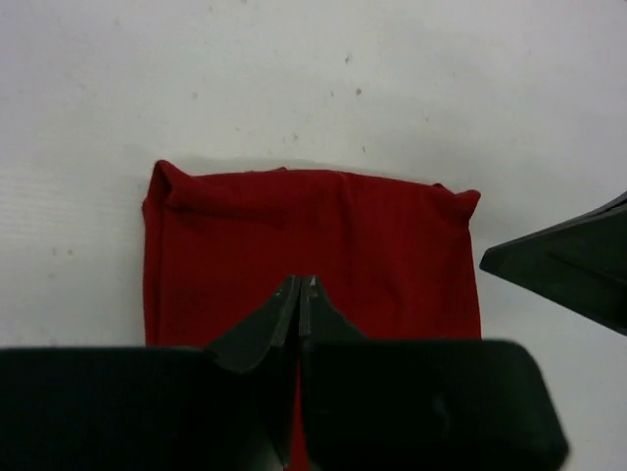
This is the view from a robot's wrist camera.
What is the depth value of the surface at (296,218)? Round it.
10 inches
Which lies at the greater depth: the surface at (592,83) or the surface at (270,444)?
the surface at (592,83)
Is the surface at (570,372) less than 9.4 inches away from where the picture was taken? Yes or no?
no
How far does the surface at (270,444) sit from the surface at (88,216)? Round it.
8 inches
the depth at the surface at (575,124)? Round it.
16 inches
What's the depth to the surface at (604,183)? Round it.
17 inches
The surface at (88,216): less than 5 inches from camera? Yes or no?
no
